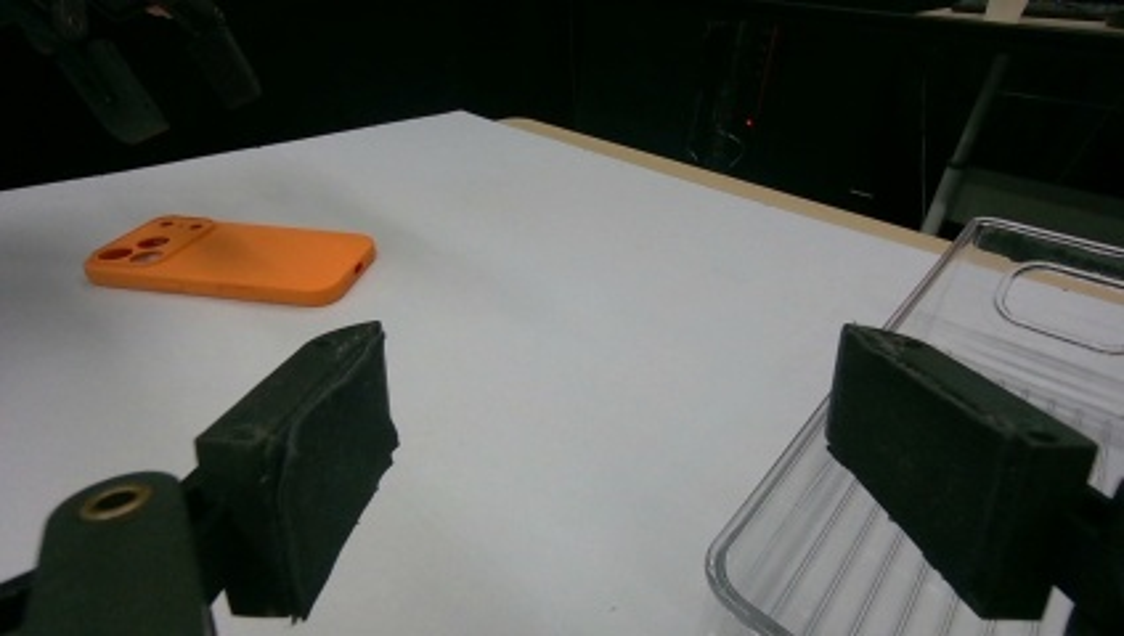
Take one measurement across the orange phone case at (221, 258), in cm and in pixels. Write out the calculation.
Real size ≈ 15.5 cm
Opposite edges: (100, 246), (362, 272)
Size in the image = √((362 - 100)² + (272 - 246)²) = 263 px
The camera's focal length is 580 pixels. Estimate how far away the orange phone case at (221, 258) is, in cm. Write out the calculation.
Depth = focal length · real size / size in the image = 580 · 15.5 / 263 = 34.2 cm
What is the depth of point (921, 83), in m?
1.593
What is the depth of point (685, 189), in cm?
49.7
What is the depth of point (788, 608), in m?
0.179
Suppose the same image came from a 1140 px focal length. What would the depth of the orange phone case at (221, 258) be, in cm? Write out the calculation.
Depth = focal length · real size / size in the image = 1140 · 15.5 / 263 = 67.2 cm
